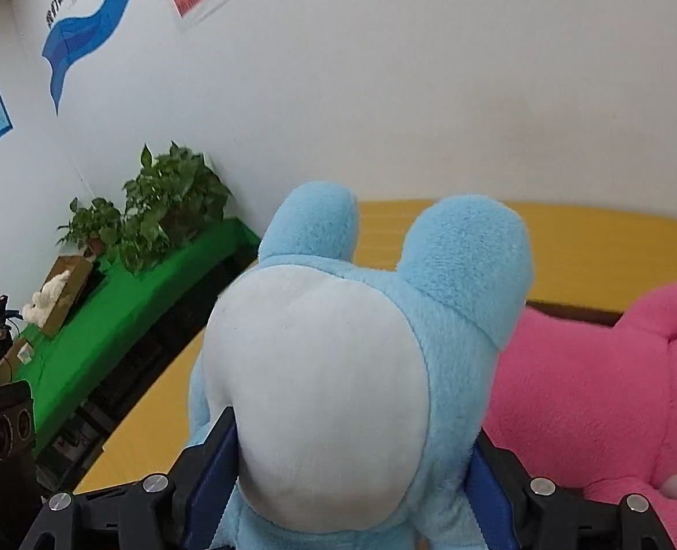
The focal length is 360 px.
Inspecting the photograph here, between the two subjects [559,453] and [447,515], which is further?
[559,453]

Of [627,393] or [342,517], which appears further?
[627,393]

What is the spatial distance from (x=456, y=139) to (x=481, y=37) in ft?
0.723

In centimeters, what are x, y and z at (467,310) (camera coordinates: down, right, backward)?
(1.0, 3.7, -9.8)

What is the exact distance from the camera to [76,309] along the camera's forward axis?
1.144m

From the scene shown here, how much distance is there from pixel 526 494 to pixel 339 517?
2.10 inches

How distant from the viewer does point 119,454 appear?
440 millimetres

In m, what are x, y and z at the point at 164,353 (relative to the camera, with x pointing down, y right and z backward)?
(0.258, -0.608, -1.107)

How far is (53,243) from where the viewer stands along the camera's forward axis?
5.363ft

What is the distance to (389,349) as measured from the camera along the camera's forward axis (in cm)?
9.4

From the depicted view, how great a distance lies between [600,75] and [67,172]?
243.0cm

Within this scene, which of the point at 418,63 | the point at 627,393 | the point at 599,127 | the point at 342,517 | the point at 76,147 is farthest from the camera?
the point at 76,147

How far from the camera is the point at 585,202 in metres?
0.562

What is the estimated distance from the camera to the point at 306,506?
8.4 cm

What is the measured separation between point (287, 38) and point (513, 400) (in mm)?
812

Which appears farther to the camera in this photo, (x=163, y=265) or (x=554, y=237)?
(x=163, y=265)

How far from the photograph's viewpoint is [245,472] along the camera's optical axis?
9.2cm

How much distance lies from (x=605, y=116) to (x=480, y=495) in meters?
0.661

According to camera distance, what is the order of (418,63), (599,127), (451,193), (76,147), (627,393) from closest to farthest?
(627,393) < (599,127) < (418,63) < (451,193) < (76,147)

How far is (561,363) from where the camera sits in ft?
0.740

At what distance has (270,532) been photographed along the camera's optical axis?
0.090 m

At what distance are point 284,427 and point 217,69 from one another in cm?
100.2

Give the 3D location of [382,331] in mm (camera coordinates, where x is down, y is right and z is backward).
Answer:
(15, 12, -96)
